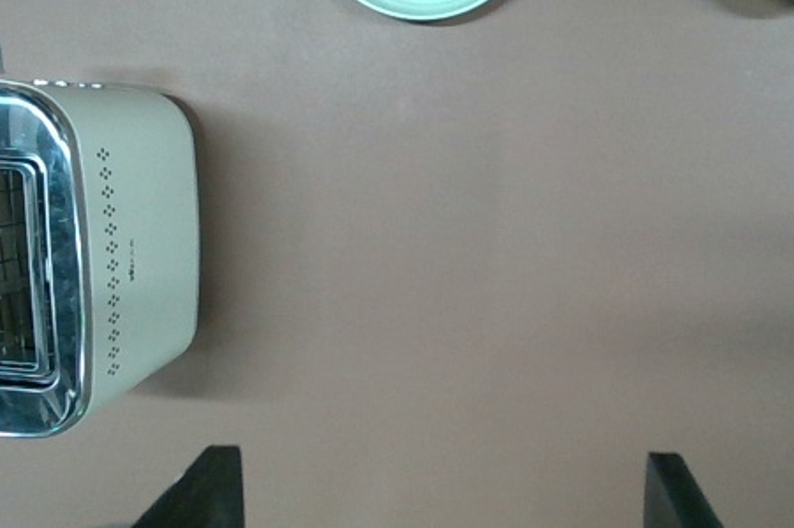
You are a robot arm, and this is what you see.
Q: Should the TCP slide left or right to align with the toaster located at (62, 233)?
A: left
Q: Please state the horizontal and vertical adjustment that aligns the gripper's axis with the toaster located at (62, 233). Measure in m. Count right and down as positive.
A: [-0.277, -0.035]
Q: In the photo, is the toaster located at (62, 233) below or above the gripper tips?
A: above
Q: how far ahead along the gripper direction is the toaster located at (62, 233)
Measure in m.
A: 0.296
